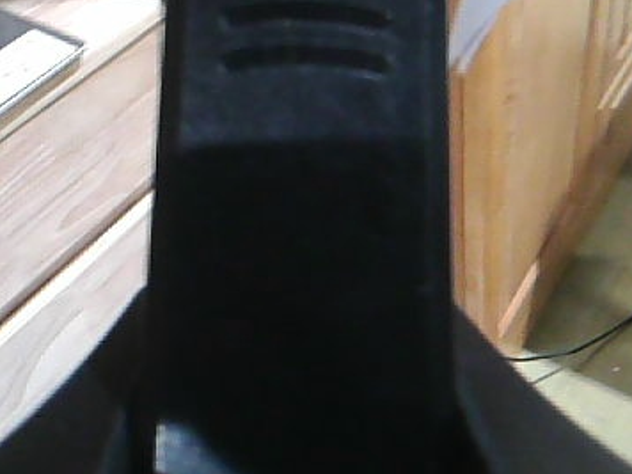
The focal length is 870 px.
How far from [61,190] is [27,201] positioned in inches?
1.26

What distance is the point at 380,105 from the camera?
9.2cm

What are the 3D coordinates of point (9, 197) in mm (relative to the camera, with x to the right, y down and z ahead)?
(-224, -29, 643)

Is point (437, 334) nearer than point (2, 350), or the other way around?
point (437, 334)

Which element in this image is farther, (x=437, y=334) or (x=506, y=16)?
(x=506, y=16)

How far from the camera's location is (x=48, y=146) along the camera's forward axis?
0.656 metres

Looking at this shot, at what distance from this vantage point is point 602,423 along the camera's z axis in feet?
4.259

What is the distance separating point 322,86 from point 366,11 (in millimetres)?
10

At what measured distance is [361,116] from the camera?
9.2cm

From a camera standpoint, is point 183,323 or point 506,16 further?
point 506,16

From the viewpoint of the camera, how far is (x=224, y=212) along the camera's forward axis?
9.1cm

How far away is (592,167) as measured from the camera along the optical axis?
1410 millimetres

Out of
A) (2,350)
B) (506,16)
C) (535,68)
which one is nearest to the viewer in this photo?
(2,350)

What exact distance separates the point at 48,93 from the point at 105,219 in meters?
0.140

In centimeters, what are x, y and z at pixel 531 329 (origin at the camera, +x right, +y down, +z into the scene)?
(33.3, 14.0, 140.7)

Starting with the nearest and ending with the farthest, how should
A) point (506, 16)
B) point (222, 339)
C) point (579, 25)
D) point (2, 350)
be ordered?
point (222, 339) → point (2, 350) → point (506, 16) → point (579, 25)

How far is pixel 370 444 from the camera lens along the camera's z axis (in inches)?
3.25

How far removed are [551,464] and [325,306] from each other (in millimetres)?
25

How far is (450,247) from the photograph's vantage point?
9.4 centimetres

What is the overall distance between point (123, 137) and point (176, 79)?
645 mm

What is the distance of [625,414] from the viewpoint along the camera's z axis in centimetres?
130.8

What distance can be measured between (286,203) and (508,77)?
819 mm

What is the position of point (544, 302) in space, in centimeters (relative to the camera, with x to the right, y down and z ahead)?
(35.7, 10.0, 142.1)
